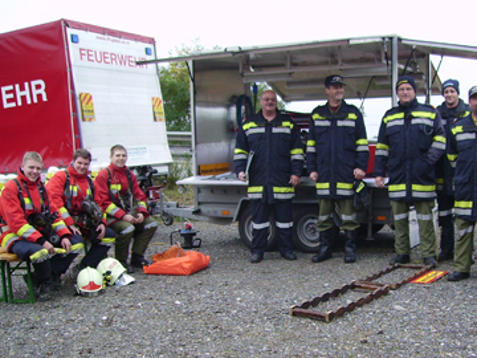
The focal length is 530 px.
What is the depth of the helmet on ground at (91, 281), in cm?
513.3
